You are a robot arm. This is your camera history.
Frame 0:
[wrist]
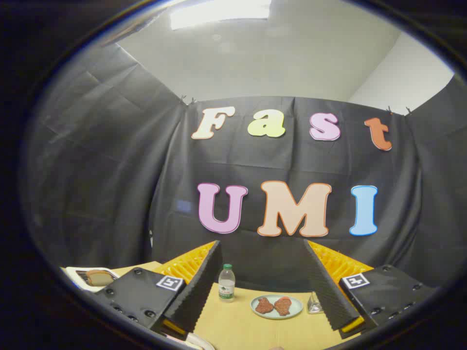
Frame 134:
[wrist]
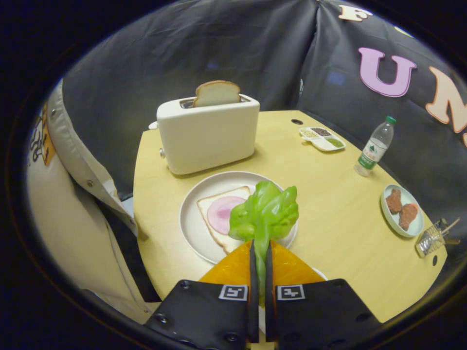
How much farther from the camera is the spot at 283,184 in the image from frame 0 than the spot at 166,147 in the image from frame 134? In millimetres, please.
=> 470
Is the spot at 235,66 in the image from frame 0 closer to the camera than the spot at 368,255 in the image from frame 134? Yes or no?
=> No.
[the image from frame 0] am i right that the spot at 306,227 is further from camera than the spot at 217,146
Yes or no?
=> No.
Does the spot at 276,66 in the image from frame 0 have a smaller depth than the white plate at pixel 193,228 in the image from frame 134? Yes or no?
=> No.
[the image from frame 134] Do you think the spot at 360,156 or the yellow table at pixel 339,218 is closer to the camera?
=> yellow table at pixel 339,218
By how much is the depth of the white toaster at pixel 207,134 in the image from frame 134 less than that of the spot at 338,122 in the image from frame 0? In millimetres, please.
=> 518
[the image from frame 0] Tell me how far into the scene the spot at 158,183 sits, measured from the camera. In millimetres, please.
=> 950
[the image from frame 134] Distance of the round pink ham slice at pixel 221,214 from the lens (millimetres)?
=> 261
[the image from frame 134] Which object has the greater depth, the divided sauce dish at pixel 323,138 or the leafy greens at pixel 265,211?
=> divided sauce dish
